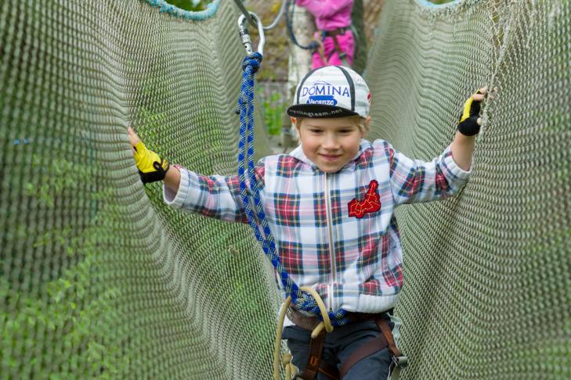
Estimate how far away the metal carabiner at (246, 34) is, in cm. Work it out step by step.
Edge pixels: (252, 12), (262, 58)
True size ≈ 10.2 cm
Size in pixels = √((262 - 252)² + (58 - 12)²) = 47 px
Focal length ≈ 1260 px
Depth = focal length · true size / size in pixels = 1260 · 10.2 / 47 = 273.4 cm
